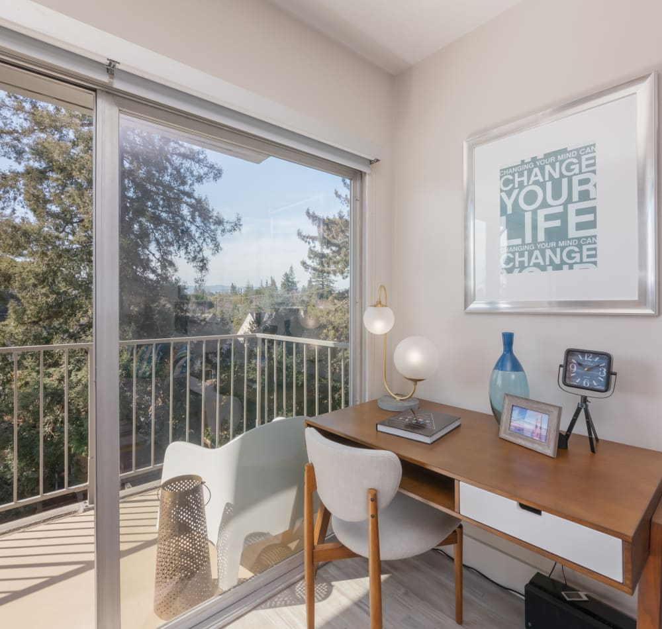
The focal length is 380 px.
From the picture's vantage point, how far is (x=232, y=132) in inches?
65.0

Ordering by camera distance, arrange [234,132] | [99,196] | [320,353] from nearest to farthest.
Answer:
1. [99,196]
2. [234,132]
3. [320,353]

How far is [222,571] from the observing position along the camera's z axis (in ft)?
5.30

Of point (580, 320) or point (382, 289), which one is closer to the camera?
point (580, 320)

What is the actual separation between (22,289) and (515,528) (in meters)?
1.88

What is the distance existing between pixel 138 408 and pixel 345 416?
33.8 inches

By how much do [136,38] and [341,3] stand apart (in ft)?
2.94

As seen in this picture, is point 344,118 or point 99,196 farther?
point 344,118

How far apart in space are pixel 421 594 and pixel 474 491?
90 cm

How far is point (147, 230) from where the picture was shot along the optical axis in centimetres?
144

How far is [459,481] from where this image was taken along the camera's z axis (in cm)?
117

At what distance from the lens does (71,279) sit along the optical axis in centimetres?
149

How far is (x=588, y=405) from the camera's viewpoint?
58.0 inches

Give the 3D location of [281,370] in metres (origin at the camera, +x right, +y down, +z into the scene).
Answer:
(-0.25, 0.28, 1.88)

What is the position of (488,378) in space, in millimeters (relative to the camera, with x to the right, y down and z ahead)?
(740, 301, 1791)

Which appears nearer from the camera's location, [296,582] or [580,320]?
[580,320]

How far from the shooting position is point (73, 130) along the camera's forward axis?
4.69 feet

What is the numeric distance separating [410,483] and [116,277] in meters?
1.29

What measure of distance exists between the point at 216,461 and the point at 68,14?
1.62 meters

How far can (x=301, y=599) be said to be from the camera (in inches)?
66.1

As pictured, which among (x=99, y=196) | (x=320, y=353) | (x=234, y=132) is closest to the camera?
(x=99, y=196)

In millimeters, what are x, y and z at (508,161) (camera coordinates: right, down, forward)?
(791, -682, 1693)

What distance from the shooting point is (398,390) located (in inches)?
87.5
